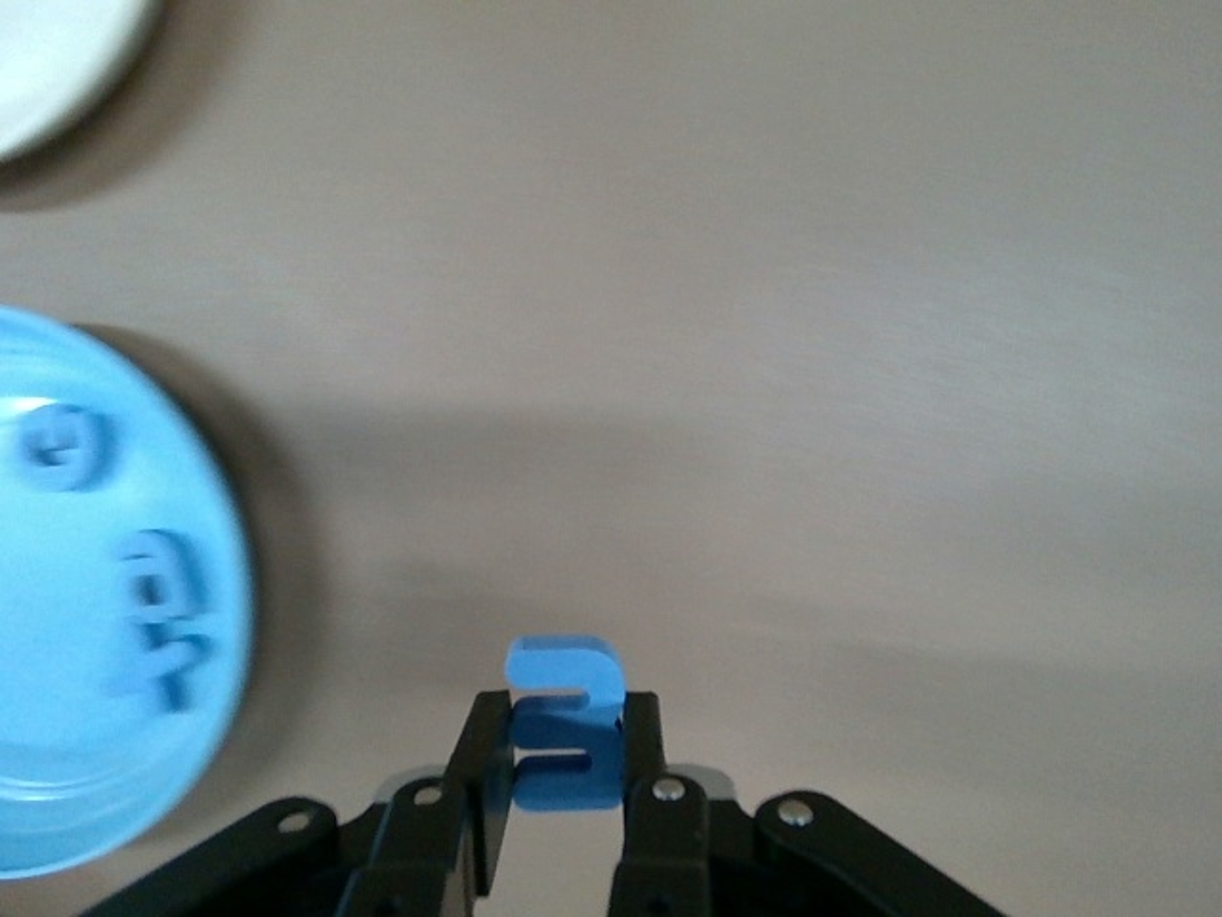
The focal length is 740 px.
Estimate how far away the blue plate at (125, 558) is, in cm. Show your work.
Physical size ≈ 16.0 cm
Edges: (126, 360), (126, 839)
Size in pixels = 839 - 360 = 479 px
Depth = focal length · physical size / size in pixels = 740 · 16.0 / 479 = 24.7 cm
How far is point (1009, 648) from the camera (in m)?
0.247
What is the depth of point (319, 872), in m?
0.105
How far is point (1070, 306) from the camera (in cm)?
23.7
